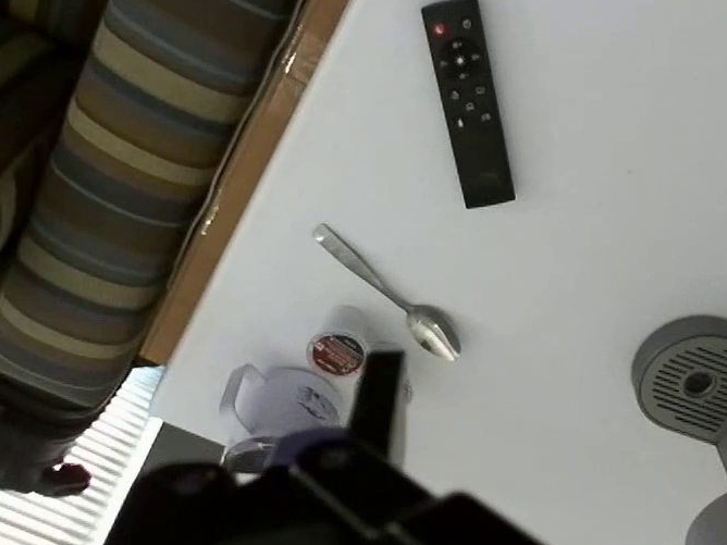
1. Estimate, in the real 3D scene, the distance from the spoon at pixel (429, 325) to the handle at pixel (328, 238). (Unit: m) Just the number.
0.107
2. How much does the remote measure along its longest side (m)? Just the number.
0.148
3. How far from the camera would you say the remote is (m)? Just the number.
0.537
